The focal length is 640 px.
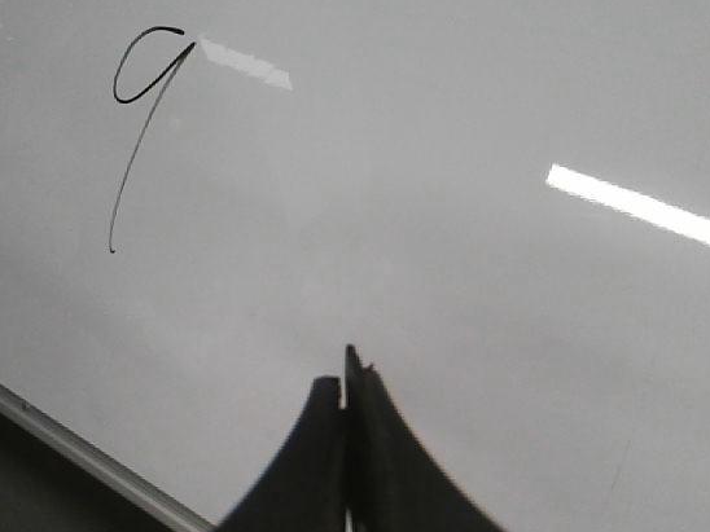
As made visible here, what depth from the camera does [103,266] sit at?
1.434ft

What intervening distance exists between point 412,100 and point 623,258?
5.35 inches

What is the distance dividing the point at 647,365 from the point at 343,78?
0.722 ft

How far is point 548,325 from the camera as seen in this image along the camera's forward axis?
33.4cm

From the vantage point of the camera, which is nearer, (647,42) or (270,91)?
(647,42)

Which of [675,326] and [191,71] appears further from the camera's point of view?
[191,71]

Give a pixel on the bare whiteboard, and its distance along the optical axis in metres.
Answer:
(512,342), 0.341 metres

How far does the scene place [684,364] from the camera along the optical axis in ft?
1.03

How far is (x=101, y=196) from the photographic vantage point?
43.2 centimetres

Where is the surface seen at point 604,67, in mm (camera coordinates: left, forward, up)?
(-121, 314, 97)

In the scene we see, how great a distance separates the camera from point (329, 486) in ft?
0.26

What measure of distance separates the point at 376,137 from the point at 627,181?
132 mm

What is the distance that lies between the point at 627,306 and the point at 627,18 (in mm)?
139

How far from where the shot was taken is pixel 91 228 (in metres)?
0.44

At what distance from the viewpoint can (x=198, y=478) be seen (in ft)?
1.38

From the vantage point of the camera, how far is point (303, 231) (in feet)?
1.25

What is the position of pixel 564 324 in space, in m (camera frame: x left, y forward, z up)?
(-0.107, 0.331, -0.030)

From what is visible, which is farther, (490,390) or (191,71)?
(191,71)
